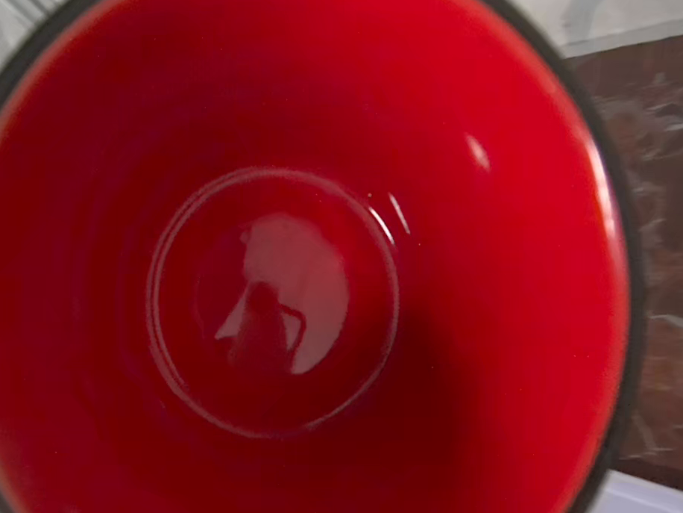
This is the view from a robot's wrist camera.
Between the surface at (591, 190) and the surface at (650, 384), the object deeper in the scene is the surface at (650, 384).
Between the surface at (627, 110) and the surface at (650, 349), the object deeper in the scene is the surface at (627, 110).
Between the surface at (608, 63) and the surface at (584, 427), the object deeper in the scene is the surface at (608, 63).
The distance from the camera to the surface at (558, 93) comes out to 7.1 centimeters.
